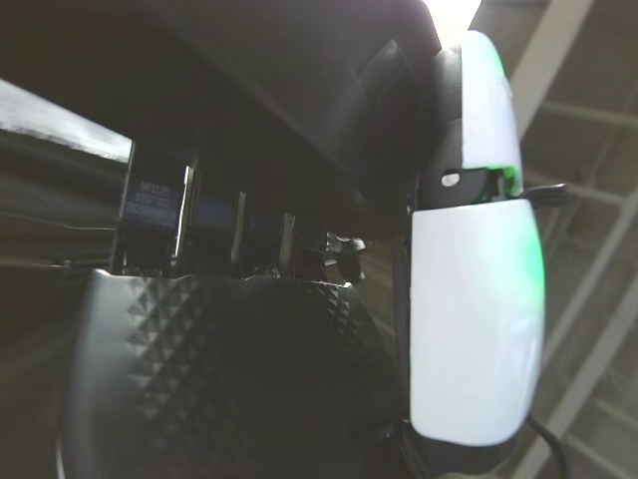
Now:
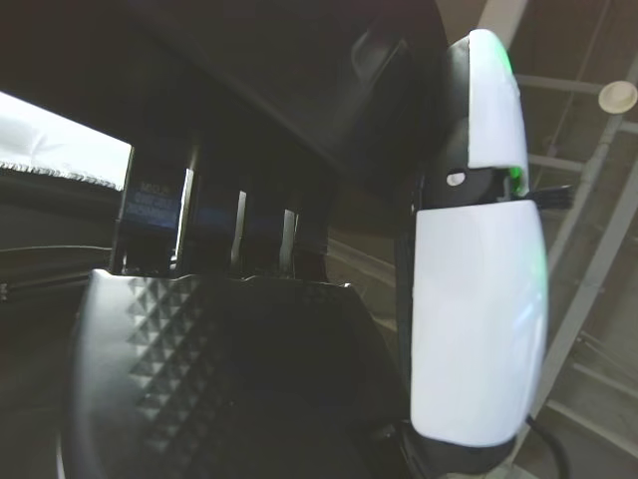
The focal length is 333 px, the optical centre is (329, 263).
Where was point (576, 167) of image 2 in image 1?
[615, 200]
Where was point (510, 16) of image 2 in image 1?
[557, 45]
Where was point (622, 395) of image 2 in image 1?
out of view
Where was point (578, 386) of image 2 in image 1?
[600, 426]
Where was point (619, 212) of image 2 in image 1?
out of view
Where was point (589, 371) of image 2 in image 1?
[613, 412]
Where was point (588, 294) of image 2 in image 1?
[618, 331]
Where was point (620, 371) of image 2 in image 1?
out of view
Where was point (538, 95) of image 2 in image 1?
[580, 124]
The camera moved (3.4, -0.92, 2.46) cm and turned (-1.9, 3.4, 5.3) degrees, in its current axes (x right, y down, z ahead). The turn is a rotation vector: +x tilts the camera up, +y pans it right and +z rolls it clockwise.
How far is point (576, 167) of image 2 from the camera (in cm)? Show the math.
Same point in image 1: (615, 200)
Lens distortion: too large to triangulate
Depth by eye ≈ 181.7 cm
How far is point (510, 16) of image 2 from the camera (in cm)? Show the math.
Same point in image 1: (557, 45)
Lens distortion: too large to triangulate
Depth by eye ≈ 175.8 cm
